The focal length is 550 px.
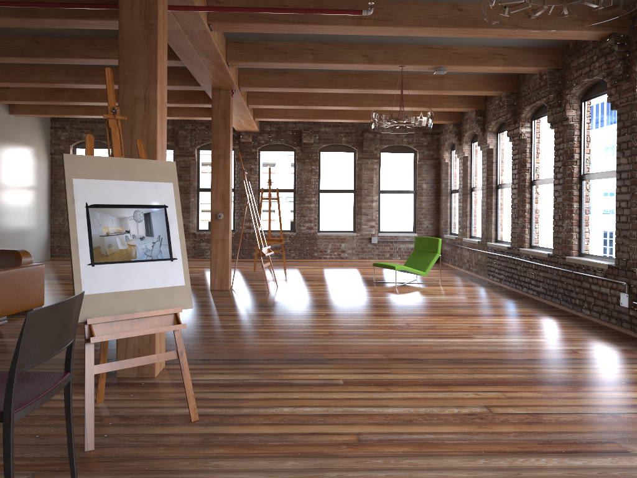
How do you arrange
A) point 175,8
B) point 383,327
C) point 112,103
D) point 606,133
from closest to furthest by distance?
point 112,103 < point 175,8 < point 383,327 < point 606,133

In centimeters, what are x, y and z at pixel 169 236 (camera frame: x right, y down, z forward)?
(-92, 14, 342)

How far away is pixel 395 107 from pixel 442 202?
6.74 meters

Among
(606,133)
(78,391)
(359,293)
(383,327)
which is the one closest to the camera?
(78,391)

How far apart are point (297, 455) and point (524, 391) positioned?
1877mm

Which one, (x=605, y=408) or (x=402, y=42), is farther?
(x=402, y=42)

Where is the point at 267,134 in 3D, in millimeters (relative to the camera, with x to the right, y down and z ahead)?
(-1234, -1894, 13254)

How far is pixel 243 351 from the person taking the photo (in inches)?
191

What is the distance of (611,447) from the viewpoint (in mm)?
2965

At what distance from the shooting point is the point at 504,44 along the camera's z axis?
704 centimetres

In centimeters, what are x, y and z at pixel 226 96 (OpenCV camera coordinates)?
(-142, -180, 845)

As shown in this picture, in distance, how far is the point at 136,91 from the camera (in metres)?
4.06

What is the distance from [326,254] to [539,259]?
626 cm

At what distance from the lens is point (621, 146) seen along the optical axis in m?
5.89

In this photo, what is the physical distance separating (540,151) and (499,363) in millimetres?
4687

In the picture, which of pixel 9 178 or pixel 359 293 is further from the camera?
pixel 9 178

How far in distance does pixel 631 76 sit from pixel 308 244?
8714 mm

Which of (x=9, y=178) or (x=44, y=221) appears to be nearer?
(x=9, y=178)

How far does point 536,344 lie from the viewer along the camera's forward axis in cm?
523

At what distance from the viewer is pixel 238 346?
5.05m

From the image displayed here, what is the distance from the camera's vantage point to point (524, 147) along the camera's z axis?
8.55 m

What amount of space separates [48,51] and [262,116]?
16.4 feet

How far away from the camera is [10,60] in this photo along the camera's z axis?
7.03 m
